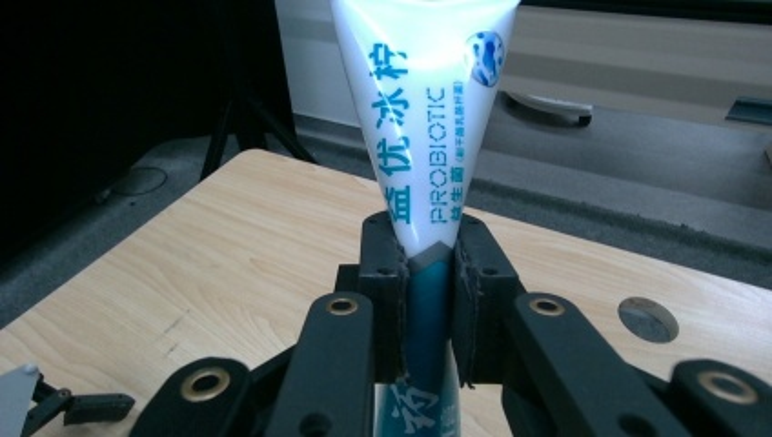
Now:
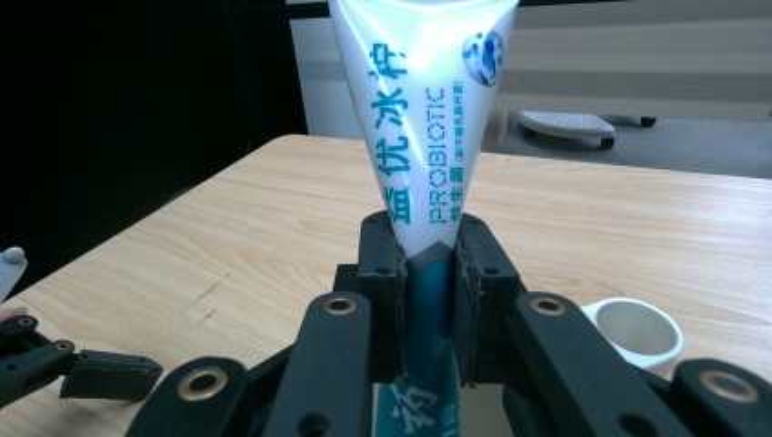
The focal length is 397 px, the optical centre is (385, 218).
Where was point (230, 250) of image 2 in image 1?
[191, 285]
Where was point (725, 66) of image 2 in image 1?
[692, 69]
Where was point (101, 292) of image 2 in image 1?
[87, 318]
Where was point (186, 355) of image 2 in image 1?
[155, 383]
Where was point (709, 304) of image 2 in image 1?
hidden
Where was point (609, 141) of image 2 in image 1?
[586, 118]
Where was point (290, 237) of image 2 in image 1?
[240, 276]
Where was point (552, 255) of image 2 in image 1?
hidden
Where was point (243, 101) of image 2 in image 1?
[223, 61]
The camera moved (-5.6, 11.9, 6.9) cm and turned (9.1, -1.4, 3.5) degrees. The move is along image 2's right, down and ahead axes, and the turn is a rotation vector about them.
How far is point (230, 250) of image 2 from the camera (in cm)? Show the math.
Match in image 1: (191, 285)
Lens distortion: small
With the camera's turn undone = (191, 285) rotated by (-9.1, 1.4, -3.5) degrees = (201, 363)
Parallax in y = 363 - 250 = 113 px
Pixels from centre = 363 - 218 = 145 px
Depth = (focal length * move down - pixels from centre * move ahead) / parallax = (397 * 11.9 - 145 * 6.9) / 113 = (4724.3 - 1000.5) / 113 = 3723.8 / 113 = 33.0 cm
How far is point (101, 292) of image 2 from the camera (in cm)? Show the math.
Match in image 1: (87, 318)
Lens distortion: small
With the camera's turn undone = (87, 318) rotated by (-9.1, 1.4, -3.5) degrees = (94, 405)
Parallax in y = 405 - 292 = 113 px
Pixels from centre = 405 - 218 = 187 px
Depth = (focal length * move down - pixels from centre * move ahead) / parallax = (397 * 11.9 - 187 * 6.9) / 113 = (4724.3 - 1290.3) / 113 = 3434 / 113 = 30.4 cm
